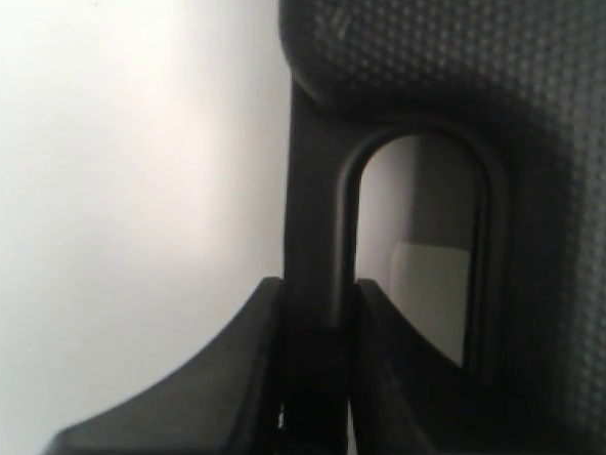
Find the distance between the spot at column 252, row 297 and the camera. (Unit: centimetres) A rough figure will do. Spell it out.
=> Eleven centimetres.
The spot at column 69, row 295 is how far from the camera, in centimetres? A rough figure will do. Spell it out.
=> Fifteen centimetres.
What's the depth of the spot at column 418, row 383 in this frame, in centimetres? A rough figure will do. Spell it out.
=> Seven centimetres.
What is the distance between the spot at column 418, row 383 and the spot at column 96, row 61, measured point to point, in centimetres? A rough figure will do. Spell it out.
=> Twelve centimetres.
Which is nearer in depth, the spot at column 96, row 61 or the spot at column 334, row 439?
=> The spot at column 334, row 439.
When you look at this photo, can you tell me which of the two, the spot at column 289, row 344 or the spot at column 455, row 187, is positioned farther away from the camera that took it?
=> The spot at column 455, row 187.
